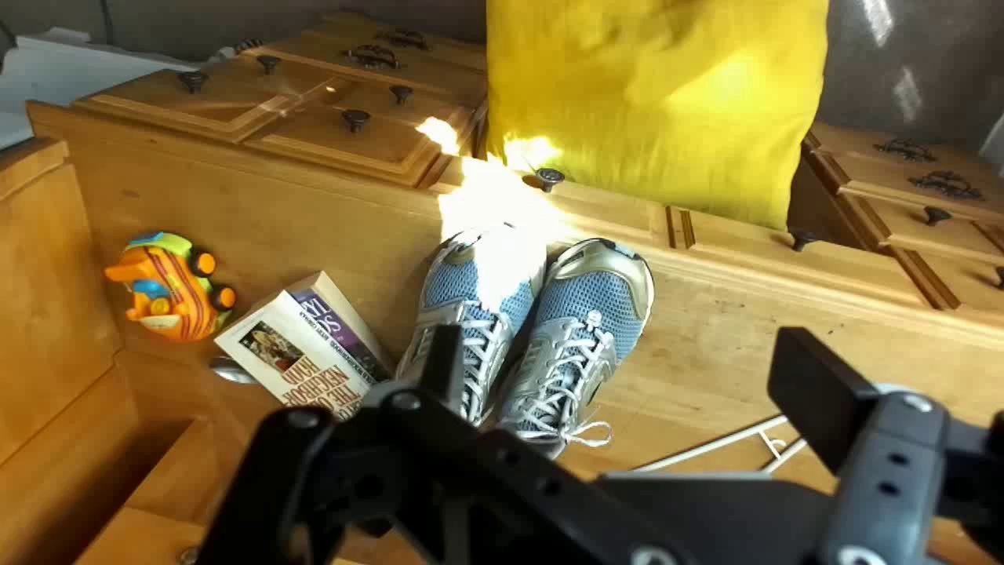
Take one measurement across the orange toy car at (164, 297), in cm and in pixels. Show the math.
Actual size ≈ 9.4 cm
Endpoints: (145, 328), (195, 248)
Size in pixels = sqrt((195 - 145)^2 + (328 - 248)^2) = 94 px
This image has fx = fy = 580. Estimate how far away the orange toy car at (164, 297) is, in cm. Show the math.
Distance = focal length * actual size / size in pixels = 580 * 9.4 / 94 = 58.0 cm
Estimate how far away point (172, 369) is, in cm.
70.8
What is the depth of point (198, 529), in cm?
62.7
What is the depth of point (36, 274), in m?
0.566
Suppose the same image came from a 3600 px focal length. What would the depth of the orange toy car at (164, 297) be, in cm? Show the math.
Distance = focal length * actual size / size in pixels = 3600 * 9.4 / 94 = 360.0 cm
